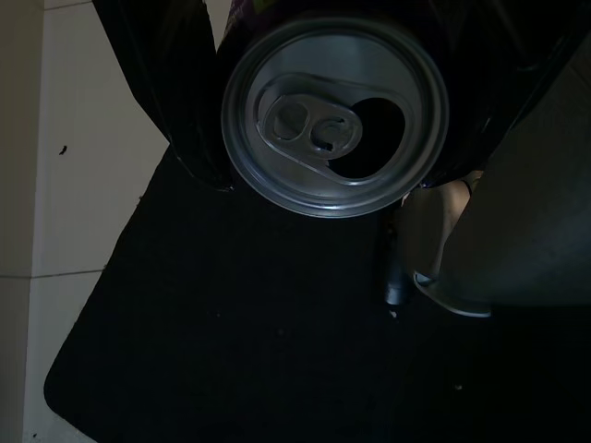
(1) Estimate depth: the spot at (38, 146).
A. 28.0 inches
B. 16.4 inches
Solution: A.
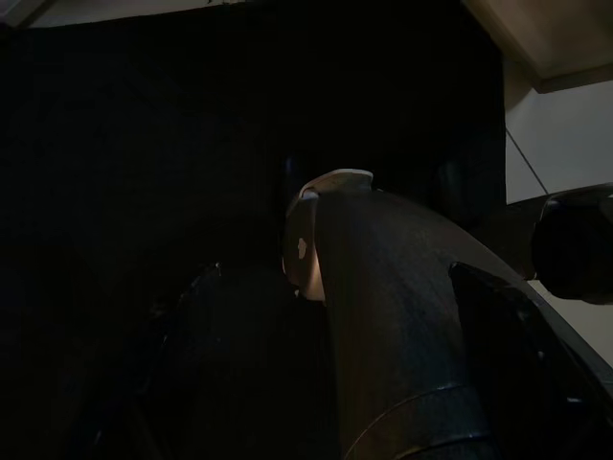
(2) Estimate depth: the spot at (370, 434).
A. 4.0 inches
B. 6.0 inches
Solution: A.
